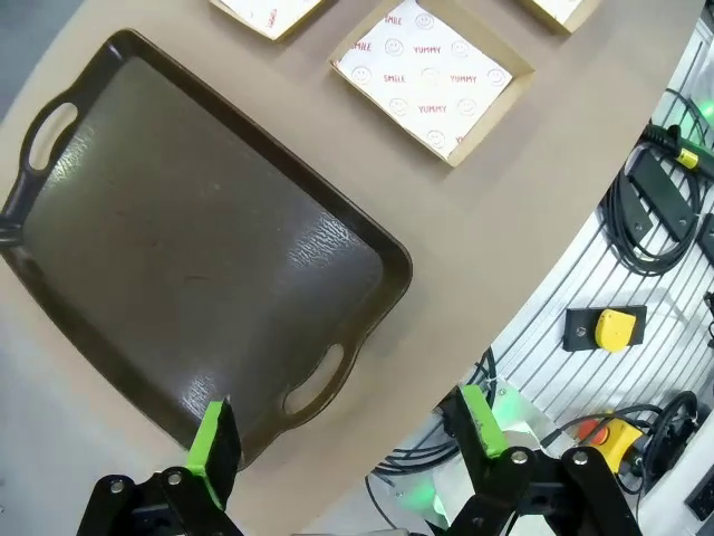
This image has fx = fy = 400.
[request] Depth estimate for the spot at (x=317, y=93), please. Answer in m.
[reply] 0.340
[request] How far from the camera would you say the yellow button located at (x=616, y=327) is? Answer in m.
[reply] 0.485
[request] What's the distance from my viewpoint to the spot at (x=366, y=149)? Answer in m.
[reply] 0.347
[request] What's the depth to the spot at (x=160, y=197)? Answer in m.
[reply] 0.344
